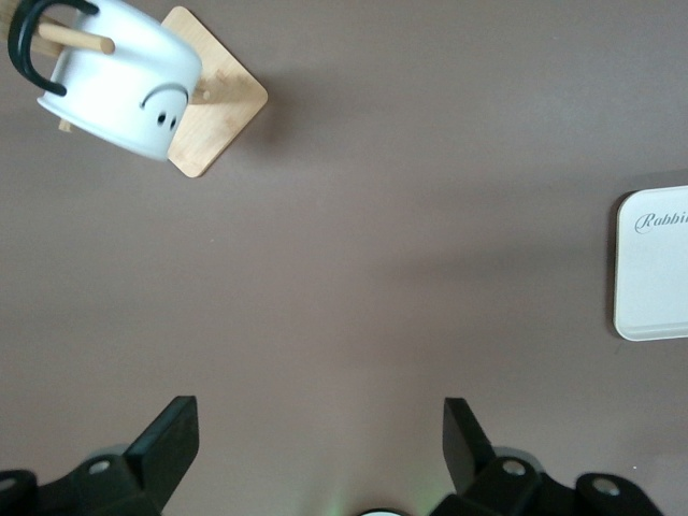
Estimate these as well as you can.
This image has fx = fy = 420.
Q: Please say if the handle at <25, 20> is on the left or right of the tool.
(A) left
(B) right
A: A
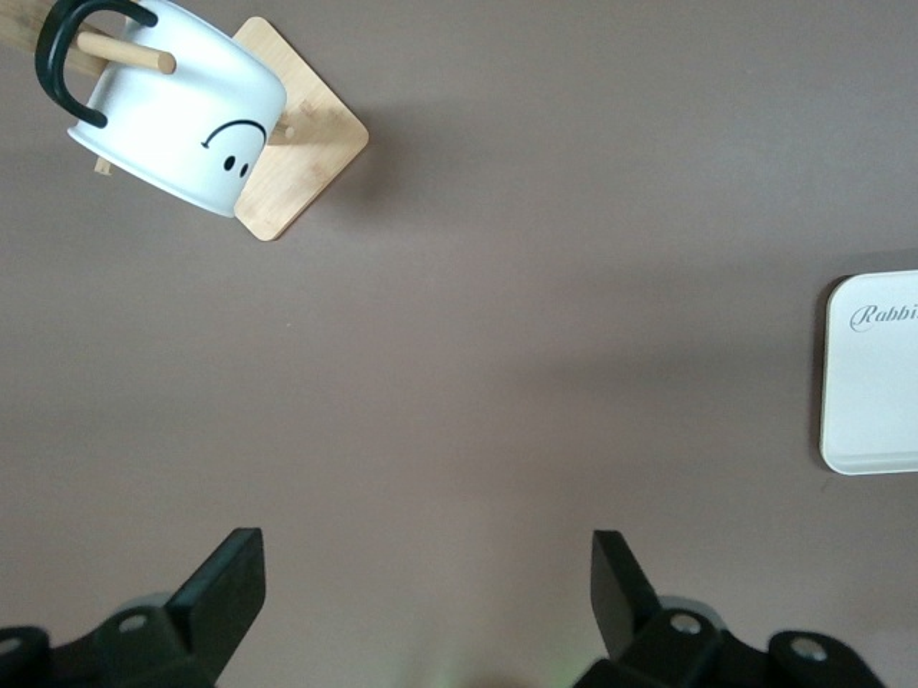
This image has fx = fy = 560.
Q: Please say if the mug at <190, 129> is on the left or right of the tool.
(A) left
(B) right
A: A
